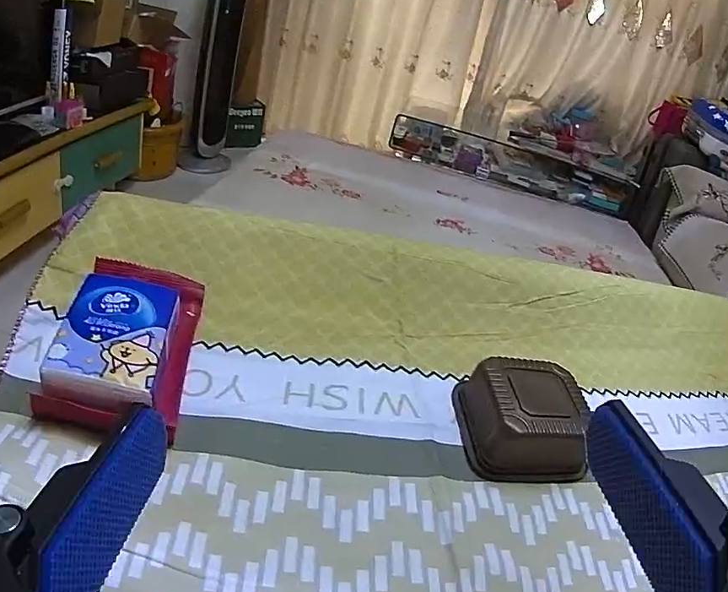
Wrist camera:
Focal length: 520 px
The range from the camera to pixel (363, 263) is 33.8 cm.
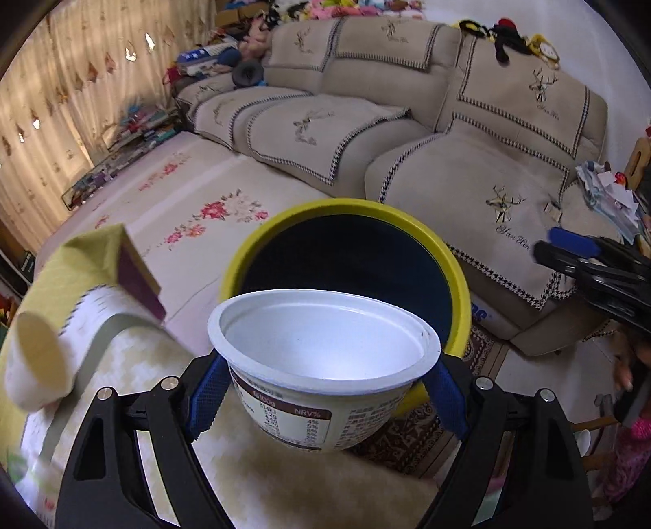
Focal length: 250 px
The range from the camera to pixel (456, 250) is 64.3 cm.
